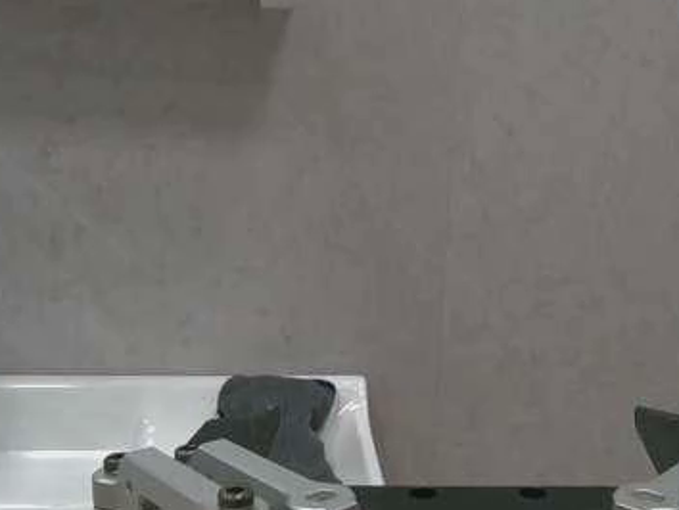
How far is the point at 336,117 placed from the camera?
0.738 meters

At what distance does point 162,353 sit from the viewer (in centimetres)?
76.8

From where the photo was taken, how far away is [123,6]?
2.310 ft

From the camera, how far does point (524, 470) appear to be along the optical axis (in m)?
0.829

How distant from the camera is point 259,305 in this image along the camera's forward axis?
0.767 m

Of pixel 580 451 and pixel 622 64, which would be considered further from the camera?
pixel 580 451

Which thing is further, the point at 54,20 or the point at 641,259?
the point at 641,259

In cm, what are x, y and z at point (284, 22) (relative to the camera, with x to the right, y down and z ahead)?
(-5.1, -22.1, 71.7)

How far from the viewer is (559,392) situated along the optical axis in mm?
812

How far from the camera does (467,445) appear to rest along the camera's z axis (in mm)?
816

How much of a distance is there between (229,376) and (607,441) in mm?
428

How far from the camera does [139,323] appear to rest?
0.761m

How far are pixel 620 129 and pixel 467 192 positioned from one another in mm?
178

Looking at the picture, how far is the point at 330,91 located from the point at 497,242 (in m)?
0.231

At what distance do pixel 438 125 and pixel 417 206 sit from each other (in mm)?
84

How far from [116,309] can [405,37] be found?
387 mm

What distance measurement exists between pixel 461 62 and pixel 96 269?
40.8cm

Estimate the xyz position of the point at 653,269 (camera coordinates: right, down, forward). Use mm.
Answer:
(345, 16, 794)

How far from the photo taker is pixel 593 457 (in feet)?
2.726

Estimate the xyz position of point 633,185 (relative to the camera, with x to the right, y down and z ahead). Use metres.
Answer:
(0.315, -0.075, 0.774)
